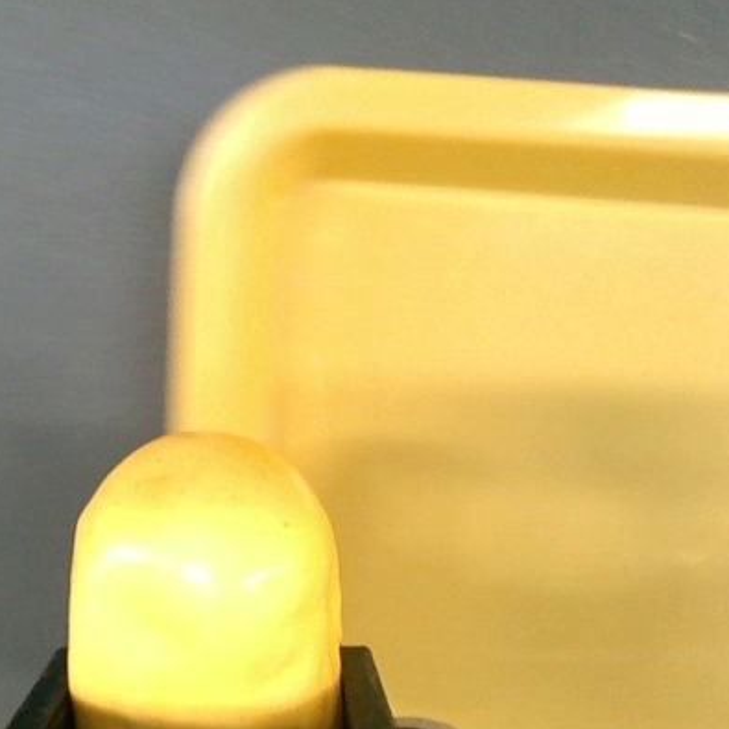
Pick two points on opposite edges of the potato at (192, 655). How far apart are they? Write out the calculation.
Real size ≈ 5.0 cm
Edge pixels: (68, 658), (338, 653)
Size in pixels = √((338 - 68)² + (658 - 653)²) = 270 px
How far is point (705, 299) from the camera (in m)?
0.21
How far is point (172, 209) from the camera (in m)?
0.22
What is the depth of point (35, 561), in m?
0.25
